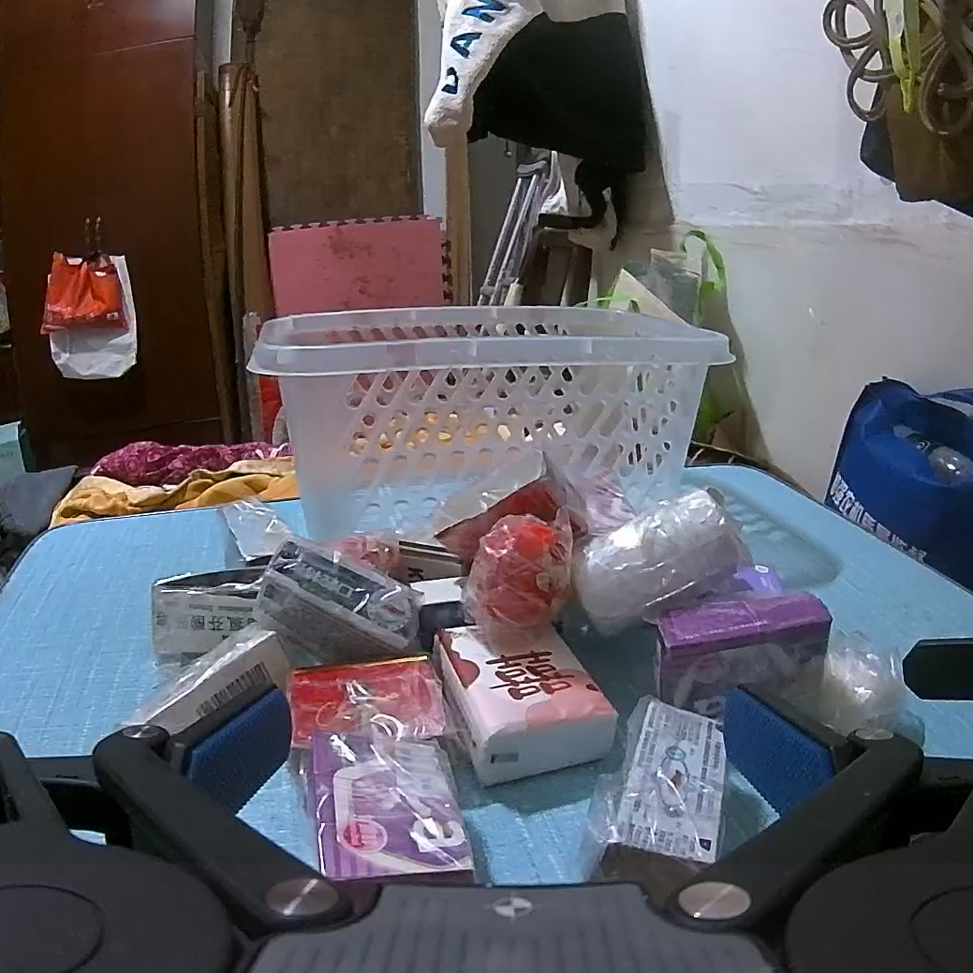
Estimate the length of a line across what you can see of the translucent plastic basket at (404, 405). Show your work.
True span ~ 24.6 cm
Edges: (287, 428), (697, 404)
Span in pixels = sqrt((697 - 287)**2 + (428 - 404)**2) = 411 px
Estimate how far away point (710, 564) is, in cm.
28.0
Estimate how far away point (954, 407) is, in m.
0.743
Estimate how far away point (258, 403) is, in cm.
255.3
